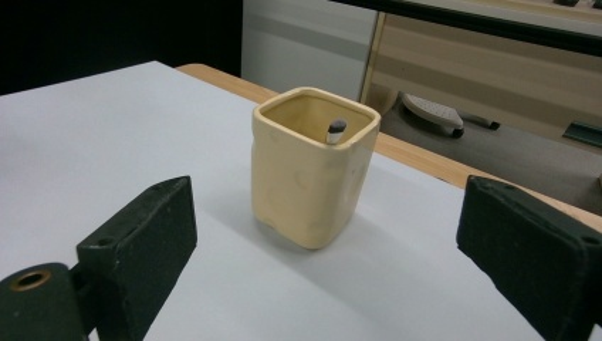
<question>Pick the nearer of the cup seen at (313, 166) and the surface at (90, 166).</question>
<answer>the cup seen at (313, 166)</answer>
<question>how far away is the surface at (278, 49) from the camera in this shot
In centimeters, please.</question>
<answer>around 166.5 cm</answer>
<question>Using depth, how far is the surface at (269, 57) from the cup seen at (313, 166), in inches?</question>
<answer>around 65.5 in</answer>
